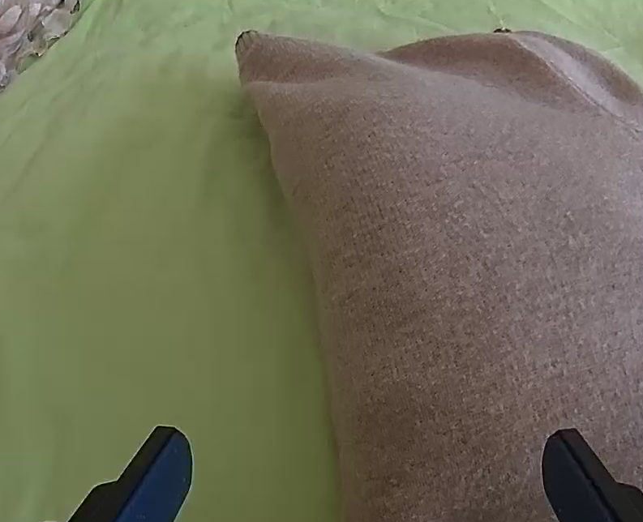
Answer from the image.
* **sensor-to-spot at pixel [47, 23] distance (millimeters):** 436
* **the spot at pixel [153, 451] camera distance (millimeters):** 95
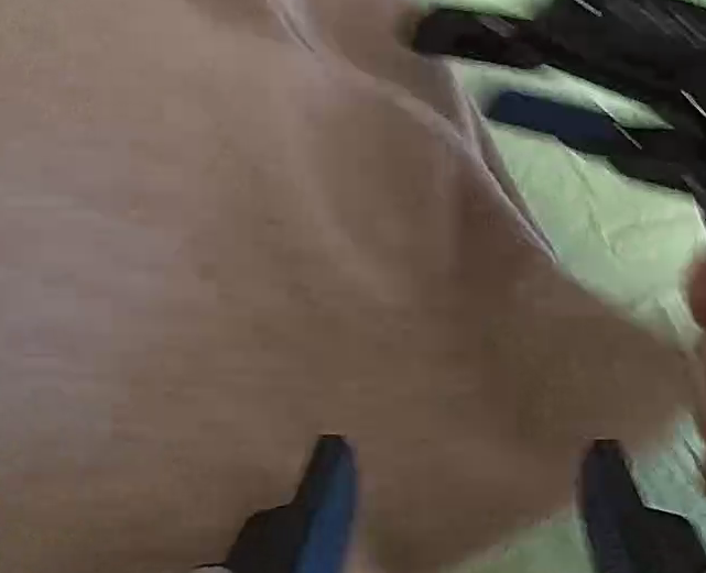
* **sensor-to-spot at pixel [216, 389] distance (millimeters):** 153
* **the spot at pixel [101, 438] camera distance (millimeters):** 135
